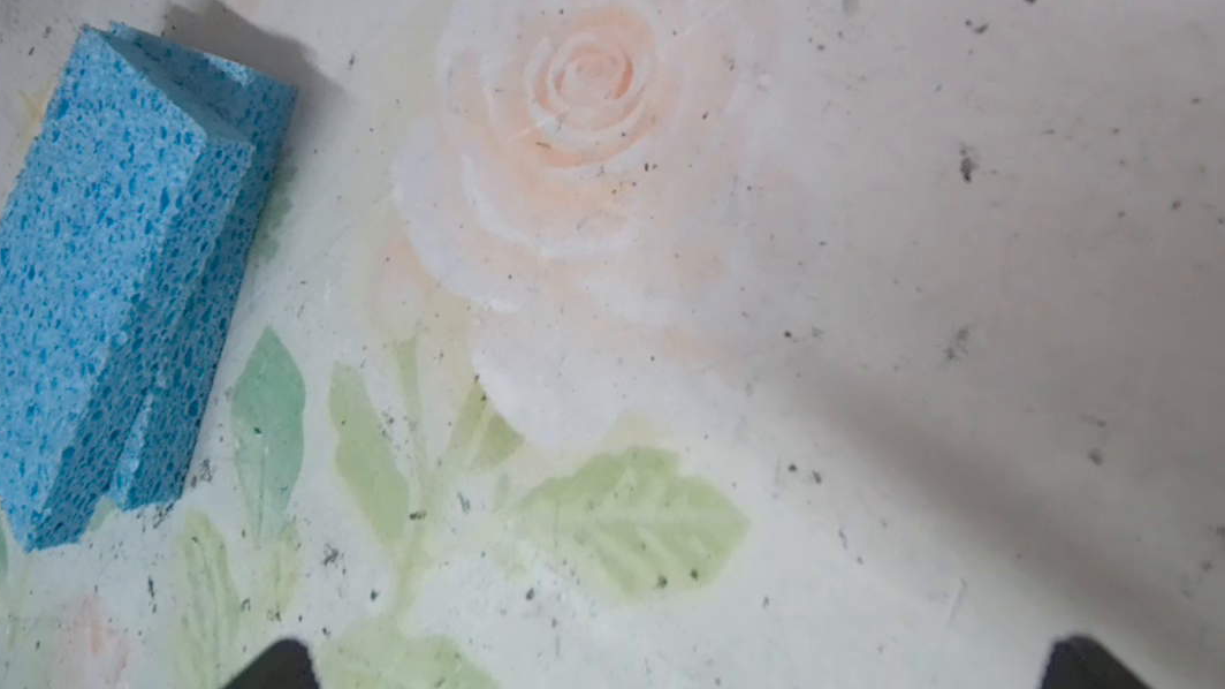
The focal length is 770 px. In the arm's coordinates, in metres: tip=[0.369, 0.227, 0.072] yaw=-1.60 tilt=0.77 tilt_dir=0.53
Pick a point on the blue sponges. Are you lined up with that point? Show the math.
Blue sponges: pixel (111, 278)
Spot straight below the gripper: (815, 573)
Error right in the picture ≈ -0.180 m
Error up in the picture ≈ 0.059 m
Picture right, in the arm's axes = (cos(yaw), sin(yaw)) = (cos(-1.60), sin(-1.60)) = (-0.029, -1.000)
Picture up, in the arm's axes = (-sin(yaw), cos(yaw)) = (1.000, -0.029)
Move = error right × picture right + error up × picture up = -0.180 × (-0.029, -1.000) + 0.059 × (1.000, -0.029) = (0.064, 0.178) m
Target = tip + move = (0.369, 0.227) + (0.064, 0.178) = (0.433, 0.405) m
Distance to move = √(0.064² + 0.178²) = 0.189 m
Lined up (within 0.02 m)? 0.189 ≥ 0.02, so no
